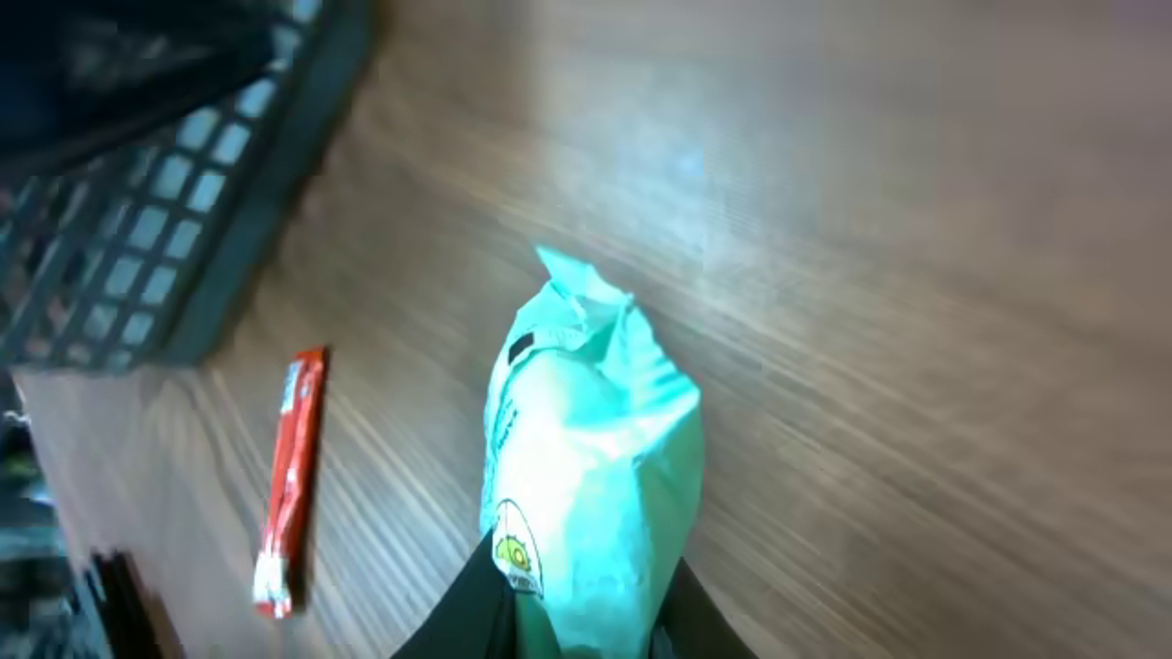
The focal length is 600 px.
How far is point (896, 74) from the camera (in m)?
0.222
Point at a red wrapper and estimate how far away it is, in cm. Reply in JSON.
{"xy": [306, 368], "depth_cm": 35.8}
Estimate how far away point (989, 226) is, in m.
0.193
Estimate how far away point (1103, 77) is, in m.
0.187
